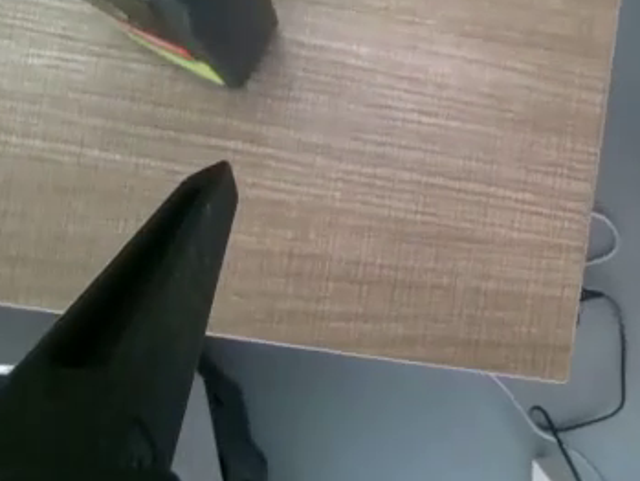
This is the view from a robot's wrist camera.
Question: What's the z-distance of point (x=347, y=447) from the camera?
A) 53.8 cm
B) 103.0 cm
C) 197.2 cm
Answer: B)

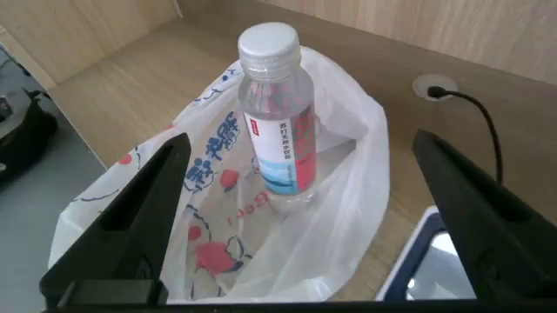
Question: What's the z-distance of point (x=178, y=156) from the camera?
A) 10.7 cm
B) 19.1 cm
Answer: A)

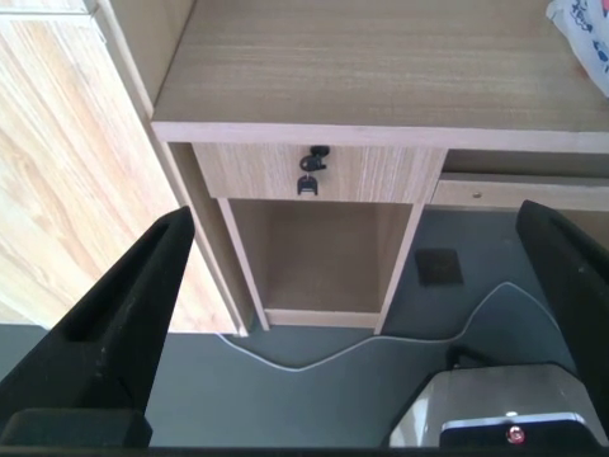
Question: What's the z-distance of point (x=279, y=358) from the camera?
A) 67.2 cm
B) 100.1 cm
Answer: B)

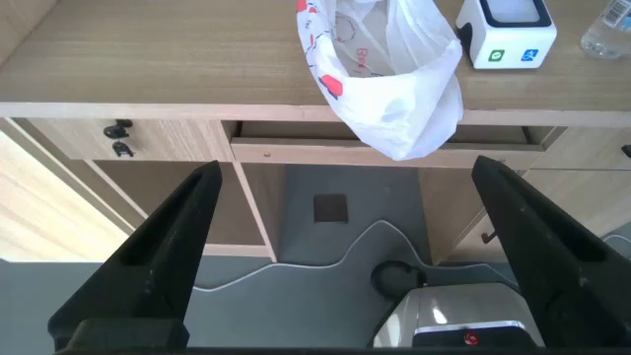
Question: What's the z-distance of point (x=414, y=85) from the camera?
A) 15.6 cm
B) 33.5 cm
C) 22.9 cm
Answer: B)

